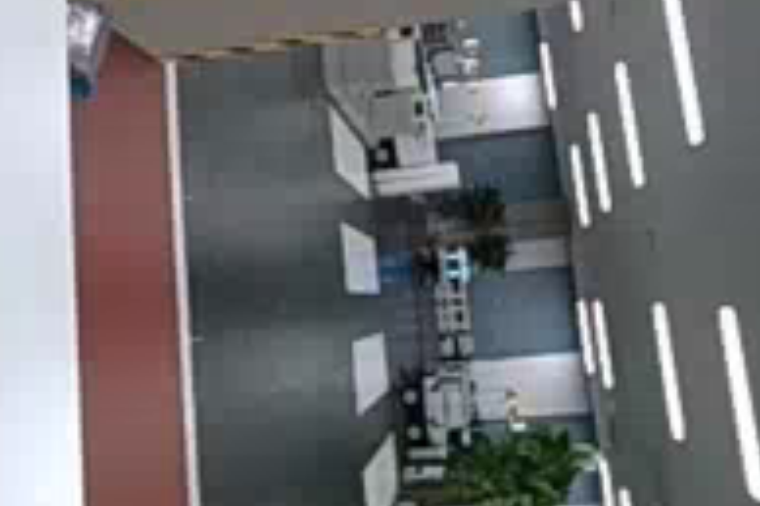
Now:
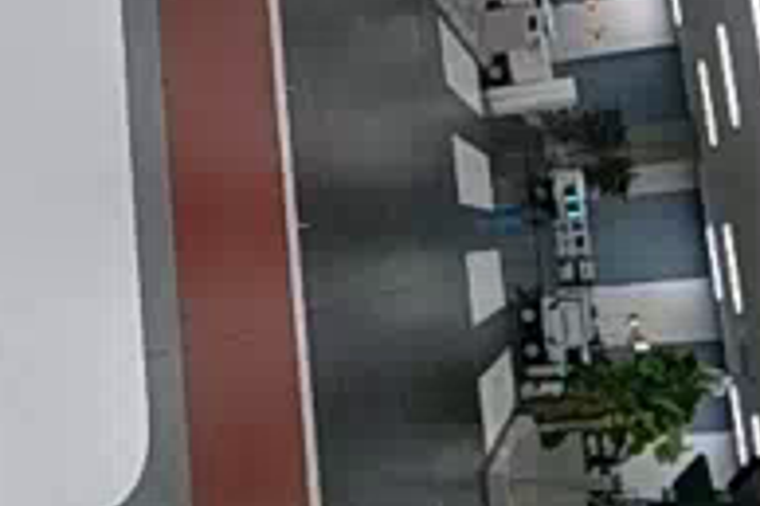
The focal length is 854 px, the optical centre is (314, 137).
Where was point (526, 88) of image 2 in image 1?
[412, 171]
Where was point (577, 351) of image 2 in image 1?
[458, 432]
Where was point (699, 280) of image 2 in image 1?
[571, 354]
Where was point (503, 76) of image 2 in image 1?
[389, 159]
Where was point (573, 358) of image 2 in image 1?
[454, 440]
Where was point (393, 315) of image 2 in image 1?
[282, 417]
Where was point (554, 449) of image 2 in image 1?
out of view
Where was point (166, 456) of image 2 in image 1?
out of view
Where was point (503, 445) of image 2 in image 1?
out of view
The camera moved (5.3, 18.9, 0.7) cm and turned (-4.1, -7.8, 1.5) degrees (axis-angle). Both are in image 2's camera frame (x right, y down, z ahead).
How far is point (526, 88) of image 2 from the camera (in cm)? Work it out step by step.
Match in image 1: (412, 171)
Lens distortion: small
Without the rotation = (412, 171) rotated by (4.1, 7.8, -1.5) degrees = (532, 106)
Disparity in y = 106 - 88 = 18 px
Pixels from centre = 106 - 137 = -31 px
Depth = (focal length * move down - pixels from centre * move ahead) / disparity = (854 * 18.9 - (-31) * 0.7) / 18 = (16140.6 - (-21.7)) / 18 = 16162.3 / 18 = 897.9 cm
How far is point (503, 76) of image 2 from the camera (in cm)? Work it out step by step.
Match in image 1: (389, 159)
Lens distortion: small
Without the rotation = (389, 159) rotated by (4.1, 7.8, -1.5) degrees = (508, 94)
Disparity in y = 94 - 76 = 18 px
Pixels from centre = 94 - 137 = -43 px
Depth = (focal length * move down - pixels from centre * move ahead) / disparity = (854 * 18.9 - (-43) * 0.7) / 18 = (16140.6 - (-30.1)) / 18 = 16170.7 / 18 = 898.4 cm
